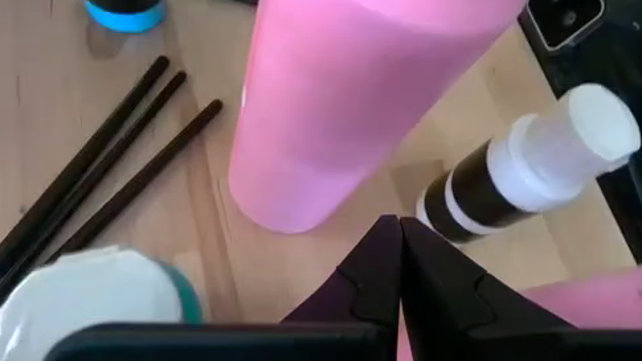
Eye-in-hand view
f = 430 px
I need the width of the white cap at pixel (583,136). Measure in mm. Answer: 34 millimetres
